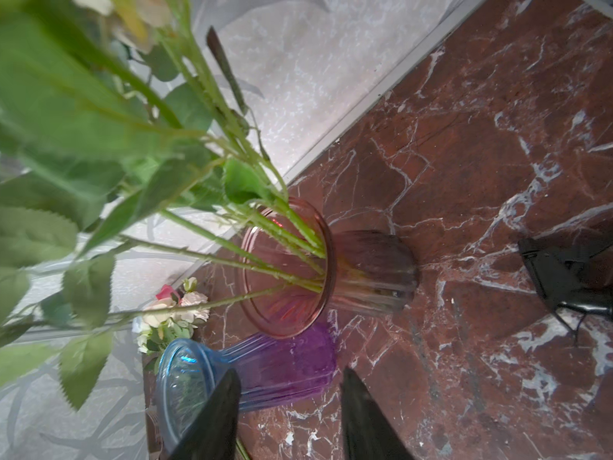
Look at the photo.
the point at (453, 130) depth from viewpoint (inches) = 13.4
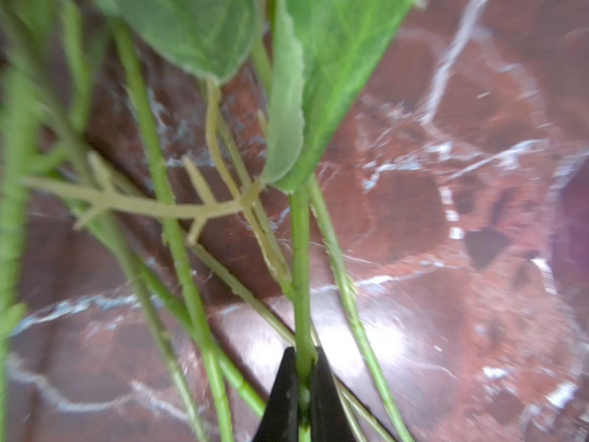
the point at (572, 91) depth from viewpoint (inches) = 4.6
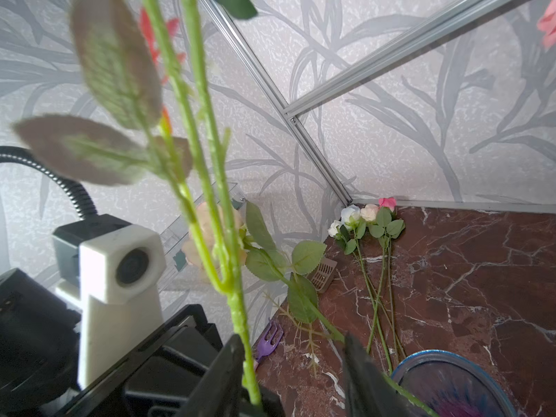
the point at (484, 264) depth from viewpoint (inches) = 17.3
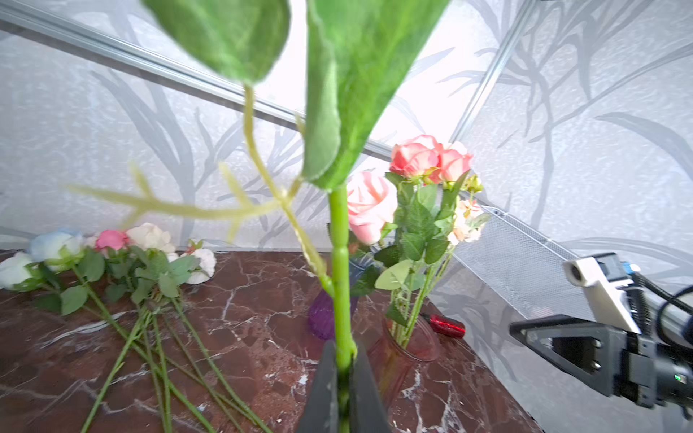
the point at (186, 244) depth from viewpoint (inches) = 25.9
